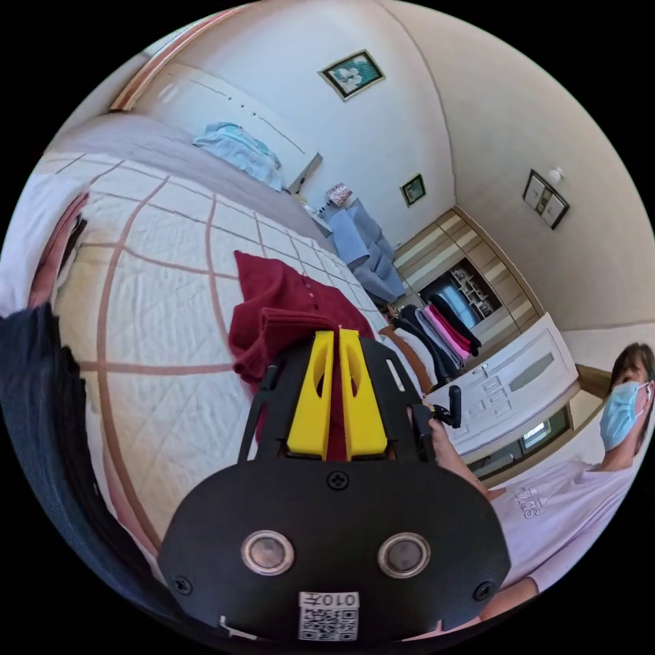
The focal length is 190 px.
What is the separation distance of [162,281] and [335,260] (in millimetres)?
1111

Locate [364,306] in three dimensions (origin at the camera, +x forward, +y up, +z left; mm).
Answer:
(1105, 157, -207)

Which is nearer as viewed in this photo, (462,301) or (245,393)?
(245,393)

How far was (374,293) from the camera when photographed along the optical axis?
10.845ft

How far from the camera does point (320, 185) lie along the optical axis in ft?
6.88

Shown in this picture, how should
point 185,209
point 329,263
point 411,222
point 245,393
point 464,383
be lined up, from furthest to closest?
1. point 411,222
2. point 464,383
3. point 329,263
4. point 185,209
5. point 245,393

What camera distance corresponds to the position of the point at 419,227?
3.88 m

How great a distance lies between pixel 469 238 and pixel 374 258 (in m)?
2.61

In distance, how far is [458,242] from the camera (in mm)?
3668

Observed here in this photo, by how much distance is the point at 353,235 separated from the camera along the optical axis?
2.27 metres

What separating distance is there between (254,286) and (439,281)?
4773 mm

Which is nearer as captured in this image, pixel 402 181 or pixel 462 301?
pixel 402 181

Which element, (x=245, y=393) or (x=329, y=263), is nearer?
(x=245, y=393)

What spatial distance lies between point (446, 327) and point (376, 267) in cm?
314.9

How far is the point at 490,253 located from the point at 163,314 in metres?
5.39

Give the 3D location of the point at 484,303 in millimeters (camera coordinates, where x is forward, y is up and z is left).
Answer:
(3674, 721, -3687)

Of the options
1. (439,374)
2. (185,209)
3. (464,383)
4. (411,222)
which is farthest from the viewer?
(411,222)

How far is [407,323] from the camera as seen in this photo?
0.89m

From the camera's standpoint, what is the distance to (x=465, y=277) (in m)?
3.86

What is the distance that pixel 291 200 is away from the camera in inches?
60.71

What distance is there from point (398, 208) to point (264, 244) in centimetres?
356.9

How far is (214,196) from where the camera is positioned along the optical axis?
54.6 centimetres

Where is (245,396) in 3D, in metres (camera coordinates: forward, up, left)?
(0.274, -0.098, 0.129)
